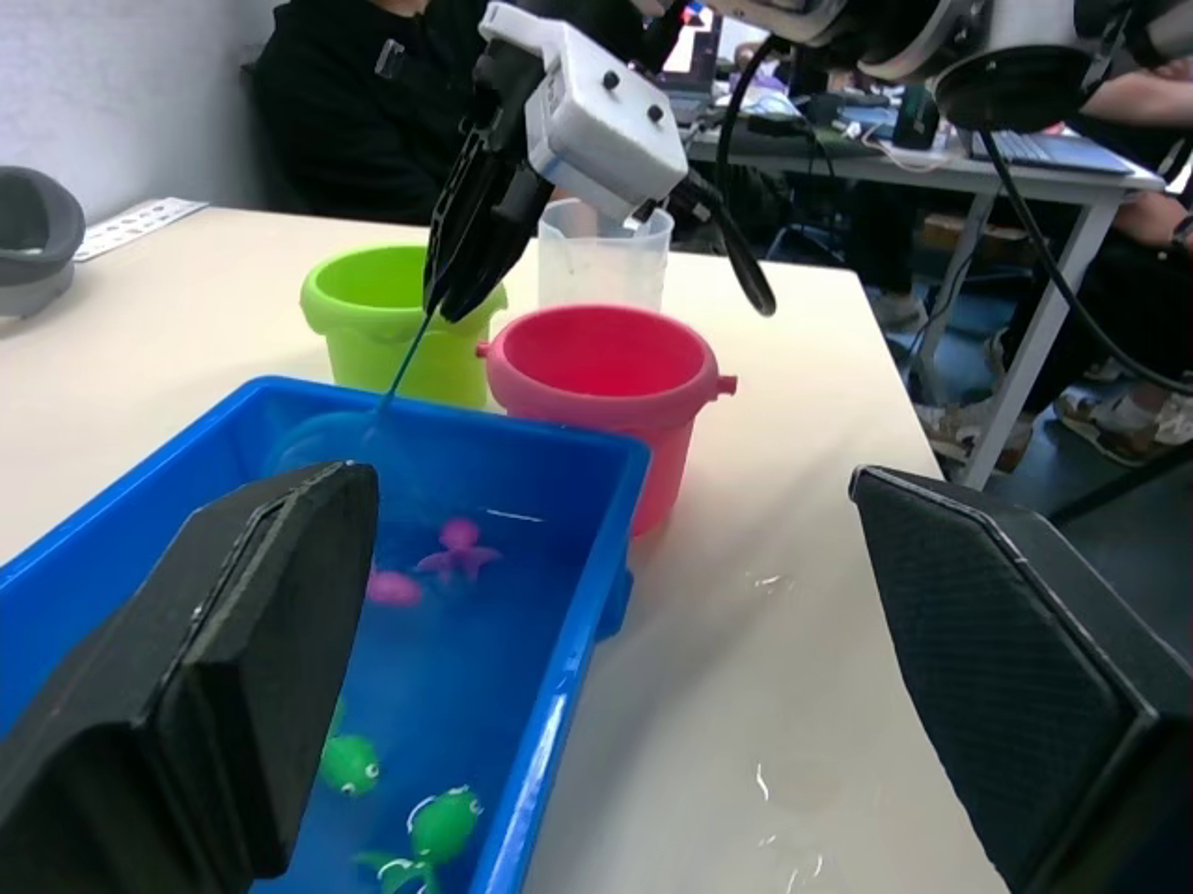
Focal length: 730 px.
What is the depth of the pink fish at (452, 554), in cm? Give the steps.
True span ≈ 2.6 cm
Endpoints: (440, 540), (474, 579)
Span in the image = √((474 − 440)² + (579 − 540)²) = 52 px
Distance from the camera = focal length × true span / span in the image = 730 × 2.6 / 52 = 36.5 cm
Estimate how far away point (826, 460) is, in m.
0.47
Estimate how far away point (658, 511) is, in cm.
38.1
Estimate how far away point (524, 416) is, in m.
0.34
